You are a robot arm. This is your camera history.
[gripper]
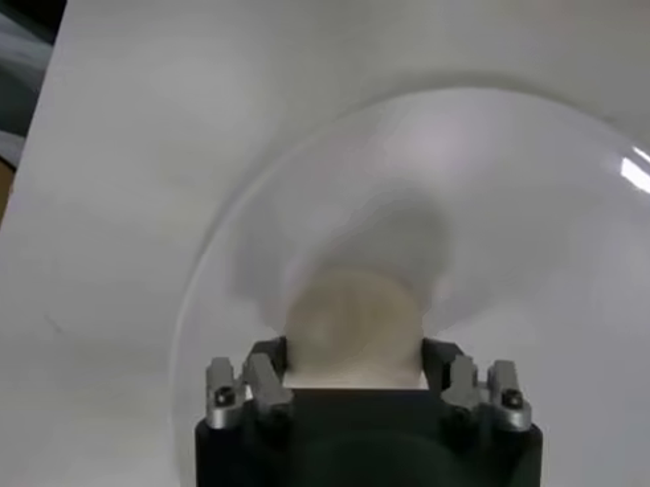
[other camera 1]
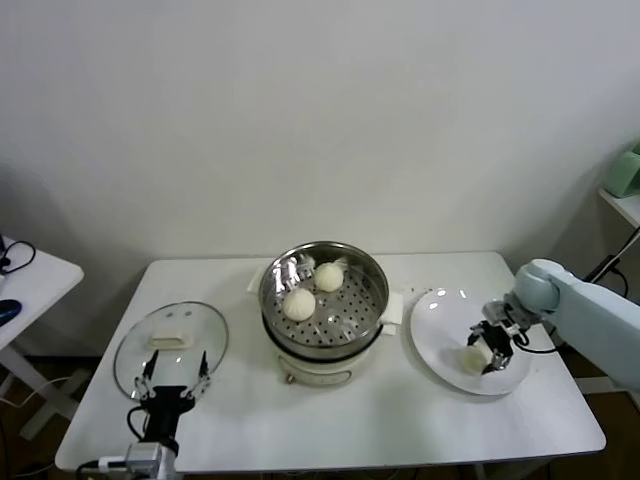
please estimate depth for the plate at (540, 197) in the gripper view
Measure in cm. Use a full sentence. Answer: The camera is separated from the plate at (540, 197) in the gripper view by 24.7 cm.
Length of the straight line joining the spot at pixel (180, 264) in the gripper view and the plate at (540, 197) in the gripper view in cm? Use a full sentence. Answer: A straight line from the spot at pixel (180, 264) in the gripper view to the plate at (540, 197) in the gripper view would be 21.0 cm long.
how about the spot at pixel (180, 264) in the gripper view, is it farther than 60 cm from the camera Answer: nope
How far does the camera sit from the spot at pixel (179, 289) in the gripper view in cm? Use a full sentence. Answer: The depth of the spot at pixel (179, 289) in the gripper view is 24.8 cm.
